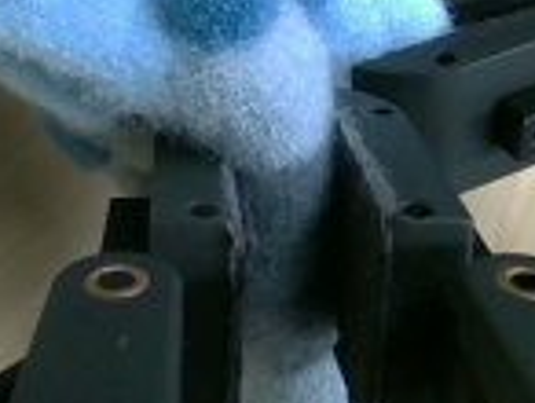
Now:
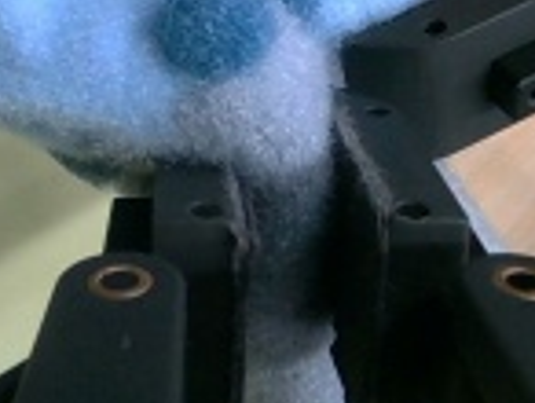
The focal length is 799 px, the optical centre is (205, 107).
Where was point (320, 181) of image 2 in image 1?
moved
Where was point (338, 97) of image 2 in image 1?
moved
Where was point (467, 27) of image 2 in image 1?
moved
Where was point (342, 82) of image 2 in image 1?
moved
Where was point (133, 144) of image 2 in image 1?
moved
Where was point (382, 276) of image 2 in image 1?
on the gripper
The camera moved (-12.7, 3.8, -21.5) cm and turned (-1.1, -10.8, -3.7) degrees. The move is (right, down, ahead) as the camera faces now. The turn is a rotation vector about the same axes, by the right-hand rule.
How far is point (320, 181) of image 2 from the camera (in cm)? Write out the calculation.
Same point in image 1: it moved, so can't triangulate
Depth by eye ~ 8.8 cm
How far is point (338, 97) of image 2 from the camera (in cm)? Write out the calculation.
Same point in image 1: it moved, so can't triangulate
Depth by eye ~ 10.1 cm
